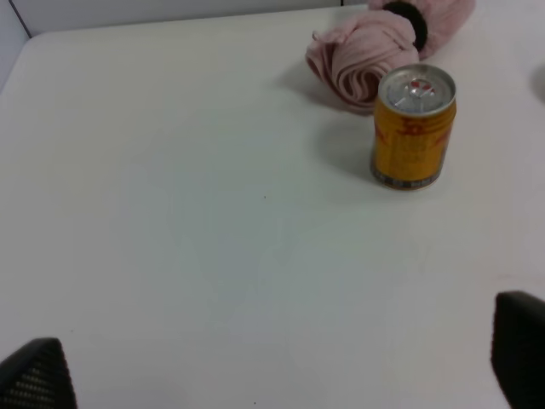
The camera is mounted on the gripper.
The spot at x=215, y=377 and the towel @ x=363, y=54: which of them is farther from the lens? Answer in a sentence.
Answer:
The towel @ x=363, y=54 is more distant.
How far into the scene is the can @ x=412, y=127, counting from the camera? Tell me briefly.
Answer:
About 39.7 centimetres from the camera.
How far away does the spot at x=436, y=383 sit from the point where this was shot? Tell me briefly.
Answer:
35.2 centimetres or so.
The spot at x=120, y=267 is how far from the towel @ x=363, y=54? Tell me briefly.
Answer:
Just about 28.2 centimetres.
